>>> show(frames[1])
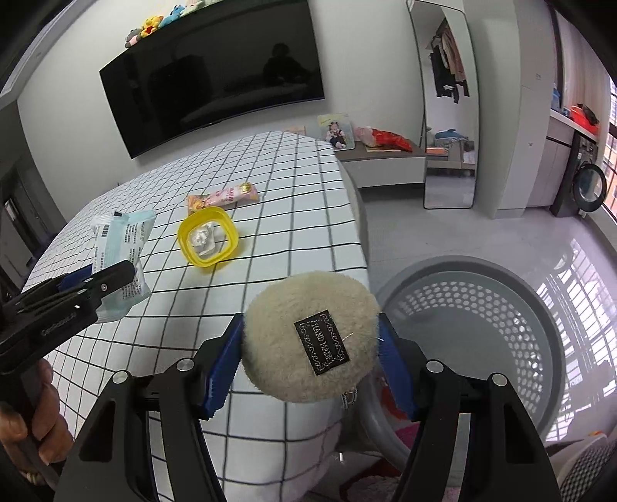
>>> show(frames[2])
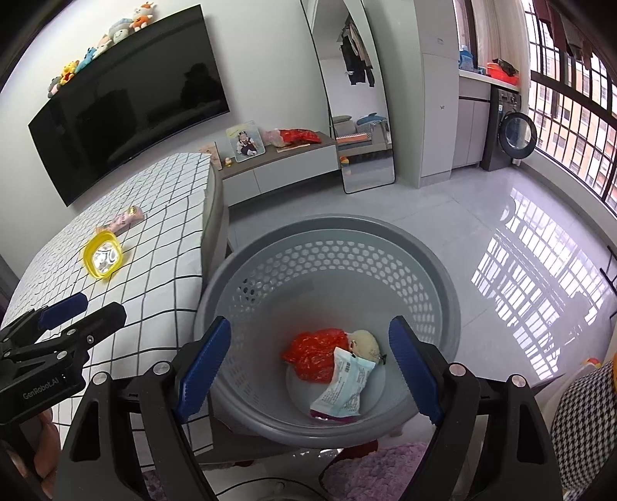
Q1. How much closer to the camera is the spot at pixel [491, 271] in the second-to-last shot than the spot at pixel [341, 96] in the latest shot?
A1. 936 mm.

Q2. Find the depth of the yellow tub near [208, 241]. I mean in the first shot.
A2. 283 mm.

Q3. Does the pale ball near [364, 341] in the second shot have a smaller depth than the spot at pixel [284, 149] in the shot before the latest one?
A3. Yep.

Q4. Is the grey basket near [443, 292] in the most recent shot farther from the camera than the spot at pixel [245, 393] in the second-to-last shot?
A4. Yep.

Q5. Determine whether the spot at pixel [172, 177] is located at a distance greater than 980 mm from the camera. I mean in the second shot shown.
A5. Nope.

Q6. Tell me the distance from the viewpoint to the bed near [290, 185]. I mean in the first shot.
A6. 374 mm.

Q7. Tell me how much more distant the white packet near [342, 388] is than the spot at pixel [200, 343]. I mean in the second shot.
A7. 217 mm.

